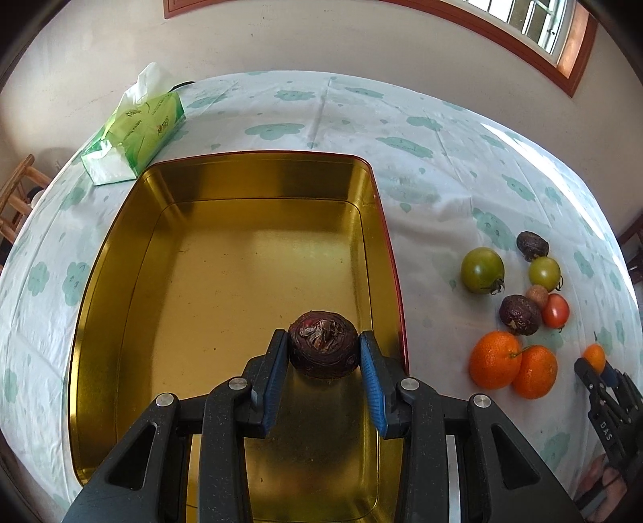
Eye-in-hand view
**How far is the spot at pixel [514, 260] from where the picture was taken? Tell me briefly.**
In camera coordinates, the spot at pixel [514, 260] has a depth of 19.2 cm.

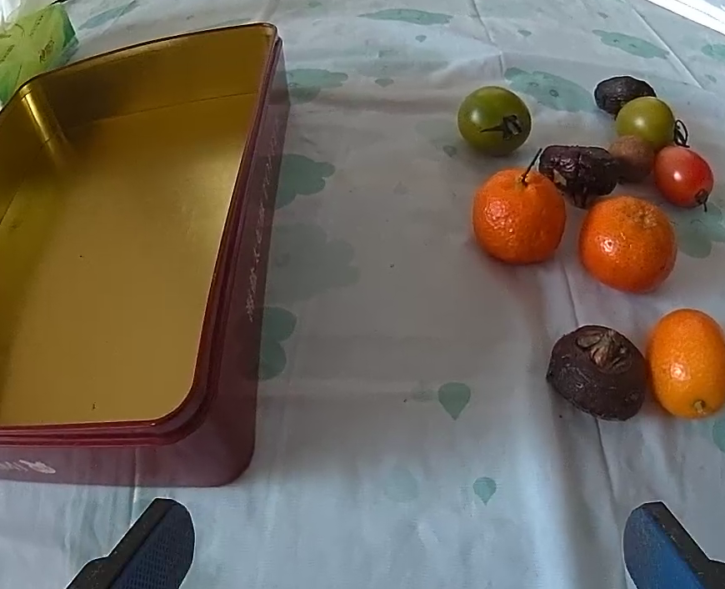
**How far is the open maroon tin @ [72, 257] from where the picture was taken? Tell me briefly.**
In camera coordinates, the open maroon tin @ [72, 257] has a depth of 22.6 cm.

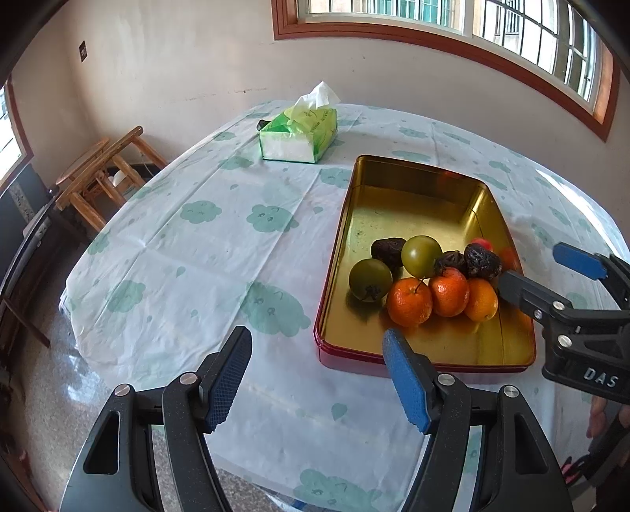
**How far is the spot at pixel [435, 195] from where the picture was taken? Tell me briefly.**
In camera coordinates, the spot at pixel [435, 195] has a depth of 28.3 cm.

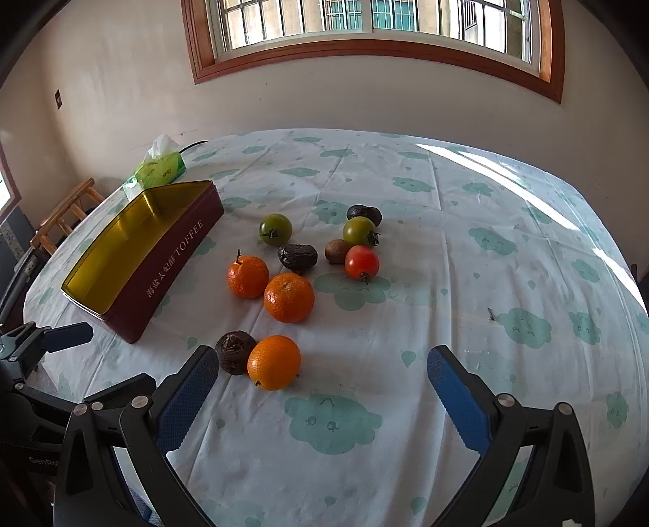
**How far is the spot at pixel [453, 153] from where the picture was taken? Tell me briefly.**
In camera coordinates, the spot at pixel [453, 153] has a depth of 43.9 cm.

